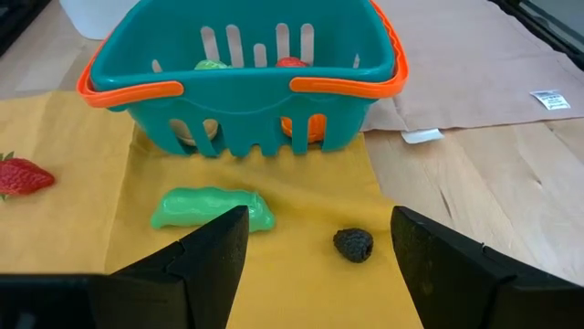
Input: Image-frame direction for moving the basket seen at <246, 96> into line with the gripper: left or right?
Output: right
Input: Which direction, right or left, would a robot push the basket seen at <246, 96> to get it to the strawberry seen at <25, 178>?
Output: left
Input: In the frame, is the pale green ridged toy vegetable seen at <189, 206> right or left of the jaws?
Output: left
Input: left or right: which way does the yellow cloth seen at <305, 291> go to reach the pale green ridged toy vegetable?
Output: left
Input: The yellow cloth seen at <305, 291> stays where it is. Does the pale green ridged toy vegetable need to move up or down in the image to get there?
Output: down
